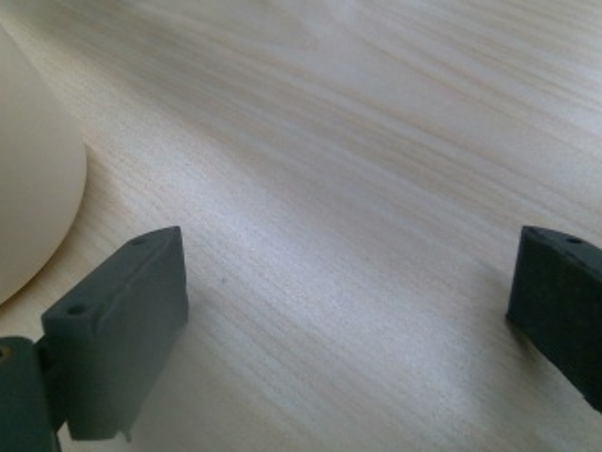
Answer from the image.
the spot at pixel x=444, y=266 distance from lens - 10.6 centimeters
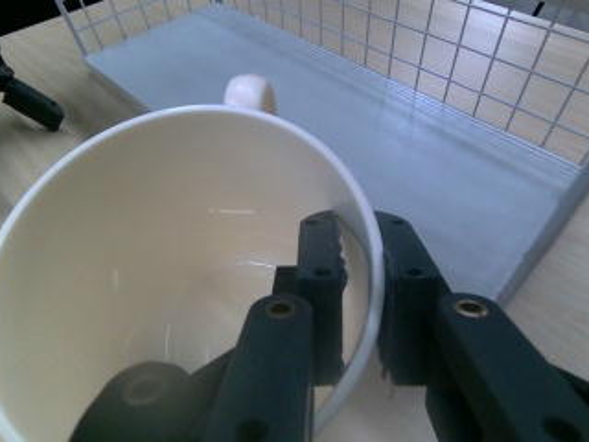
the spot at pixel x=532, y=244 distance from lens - 20.8 centimeters
